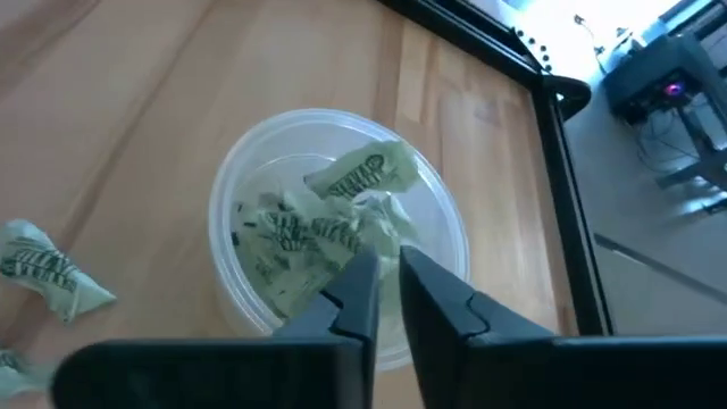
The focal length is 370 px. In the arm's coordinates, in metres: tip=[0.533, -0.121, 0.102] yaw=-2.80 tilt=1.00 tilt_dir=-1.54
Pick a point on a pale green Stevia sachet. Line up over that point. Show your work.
Pale green Stevia sachet: at (377, 168)
Spot straight below the gripper: (293, 340)
Error right in the image ≈ 0.009 m
Error up in the image ≈ 0.058 m
Image right, in the arm's axes = (cos(yaw), sin(yaw)) = (cos(-2.80), sin(-2.80)) = (-0.942, -0.335)
Image up, in the arm's axes = (-sin(yaw), cos(yaw)) = (0.335, -0.942)
Move = error right * image right + error up * image up = 0.009 * (-0.942, -0.335) + 0.058 * (0.335, -0.942) = (0.011, -0.058) m
New position = tip + move = (0.533, -0.121) + (0.011, -0.058) = (0.544, -0.179) m
Length of the move = sqrt(0.011^2 + (-0.058)^2) = 0.059 m
Lined up already (within 0.02 m)? 0.059 >= 0.02, so no
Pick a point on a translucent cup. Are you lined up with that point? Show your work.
Translucent cup: at (291, 145)
Spot straight below the gripper: (293, 340)
Error right in the image ≈ -0.029 m
Error up in the image ≈ 0.062 m
Image right, in the arm's axes = (cos(yaw), sin(yaw)) = (cos(-2.80), sin(-2.80)) = (-0.942, -0.335)
Image up, in the arm's axes = (-sin(yaw), cos(yaw)) = (0.335, -0.942)
Move = error right * image right + error up * image up = -0.029 * (-0.942, -0.335) + 0.062 * (0.335, -0.942) = (0.048, -0.049) m
New position = tip + move = (0.533, -0.121) + (0.048, -0.049) = (0.581, -0.170) m
Length of the move = sqrt(0.048^2 + (-0.049)^2) = 0.069 m
Lined up (within 0.02 m)? 0.069 >= 0.02, so no
